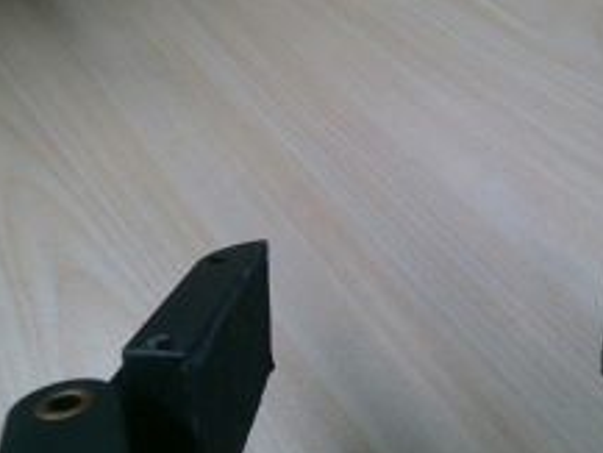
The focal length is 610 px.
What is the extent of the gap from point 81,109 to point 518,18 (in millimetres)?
146

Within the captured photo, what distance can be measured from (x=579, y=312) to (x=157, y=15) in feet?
0.587

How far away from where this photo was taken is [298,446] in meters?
0.130

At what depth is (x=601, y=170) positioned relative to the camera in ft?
0.506

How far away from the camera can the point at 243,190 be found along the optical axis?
174 mm

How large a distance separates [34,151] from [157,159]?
0.041 meters

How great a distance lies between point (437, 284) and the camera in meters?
0.145

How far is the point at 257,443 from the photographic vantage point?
13.2 cm

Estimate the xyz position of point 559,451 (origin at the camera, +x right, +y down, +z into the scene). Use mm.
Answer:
(53, 47, 118)

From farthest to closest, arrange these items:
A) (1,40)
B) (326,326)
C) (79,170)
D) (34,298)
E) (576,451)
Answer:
(1,40) > (79,170) > (34,298) > (326,326) > (576,451)

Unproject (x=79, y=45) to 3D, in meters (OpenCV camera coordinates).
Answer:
(-0.077, -0.064, 0.226)

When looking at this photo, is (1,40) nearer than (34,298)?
No

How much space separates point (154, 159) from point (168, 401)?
128mm

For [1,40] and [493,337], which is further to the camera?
[1,40]

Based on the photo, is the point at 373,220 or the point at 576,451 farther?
the point at 373,220

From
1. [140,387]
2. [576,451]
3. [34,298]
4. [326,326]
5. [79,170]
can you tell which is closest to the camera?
[140,387]

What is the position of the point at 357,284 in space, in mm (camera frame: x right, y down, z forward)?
(14, 15, 150)

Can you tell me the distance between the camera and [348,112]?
0.183 meters

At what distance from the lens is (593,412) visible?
120 mm

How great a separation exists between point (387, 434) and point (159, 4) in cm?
17.9

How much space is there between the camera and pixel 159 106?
0.200 meters

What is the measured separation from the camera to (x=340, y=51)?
0.655 feet
